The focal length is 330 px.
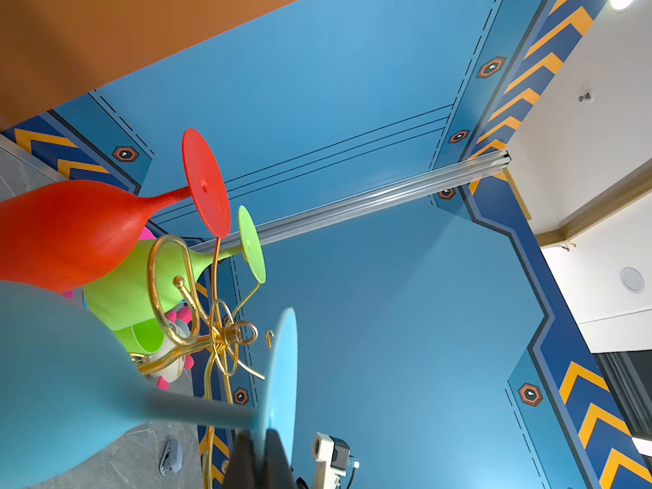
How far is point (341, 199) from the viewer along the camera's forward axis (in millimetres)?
984

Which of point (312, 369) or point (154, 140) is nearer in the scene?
point (154, 140)

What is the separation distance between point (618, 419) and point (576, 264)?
81.80 inches

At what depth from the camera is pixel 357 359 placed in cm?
88.9

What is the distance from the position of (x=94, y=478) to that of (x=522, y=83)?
101.1cm

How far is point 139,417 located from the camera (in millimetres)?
87

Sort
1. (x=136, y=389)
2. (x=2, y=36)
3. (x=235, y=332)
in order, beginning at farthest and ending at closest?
(x=2, y=36) > (x=235, y=332) > (x=136, y=389)

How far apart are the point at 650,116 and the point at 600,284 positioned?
0.993 metres

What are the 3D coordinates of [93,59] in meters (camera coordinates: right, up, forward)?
(-0.311, 0.233, 0.403)

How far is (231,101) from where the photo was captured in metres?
0.553

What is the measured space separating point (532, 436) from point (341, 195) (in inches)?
26.68

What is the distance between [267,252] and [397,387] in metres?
0.485

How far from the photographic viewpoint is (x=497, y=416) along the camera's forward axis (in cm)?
83.9

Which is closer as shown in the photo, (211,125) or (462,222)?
(211,125)

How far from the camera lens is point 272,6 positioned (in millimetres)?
436

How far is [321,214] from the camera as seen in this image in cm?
98.8

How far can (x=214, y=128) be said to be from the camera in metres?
0.591

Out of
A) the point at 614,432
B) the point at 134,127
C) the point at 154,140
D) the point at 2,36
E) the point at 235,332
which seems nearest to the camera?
the point at 235,332

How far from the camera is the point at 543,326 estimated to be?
0.896 metres

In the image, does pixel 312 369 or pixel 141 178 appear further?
pixel 312 369

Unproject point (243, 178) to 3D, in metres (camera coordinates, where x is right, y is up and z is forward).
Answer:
(-0.196, 0.141, 0.753)

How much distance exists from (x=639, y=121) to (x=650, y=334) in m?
1.112

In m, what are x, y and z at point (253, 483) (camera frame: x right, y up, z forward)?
(-0.016, -0.049, 0.069)
